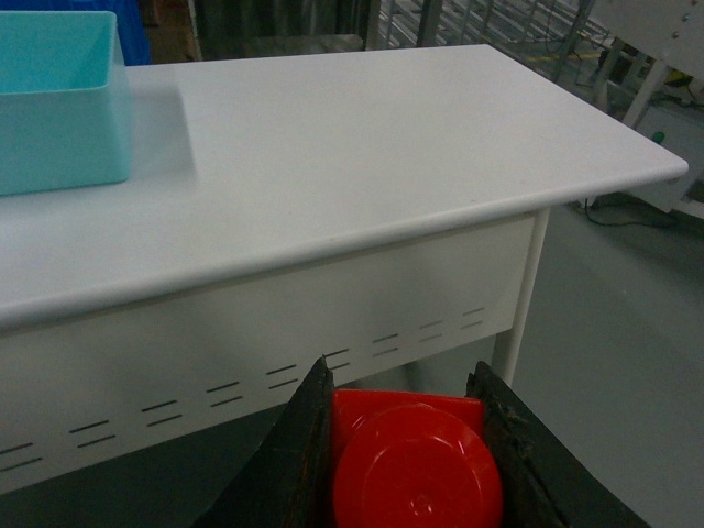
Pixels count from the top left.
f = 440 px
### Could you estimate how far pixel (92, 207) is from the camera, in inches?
Around 17.0 in.

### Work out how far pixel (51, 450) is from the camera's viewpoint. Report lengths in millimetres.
Looks like 578 mm.

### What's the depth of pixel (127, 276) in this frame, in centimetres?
Roughly 37.3 cm.

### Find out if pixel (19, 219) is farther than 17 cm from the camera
Yes

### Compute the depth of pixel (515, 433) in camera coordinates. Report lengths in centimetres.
I'd estimate 7.6 cm.

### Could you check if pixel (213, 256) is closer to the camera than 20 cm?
No

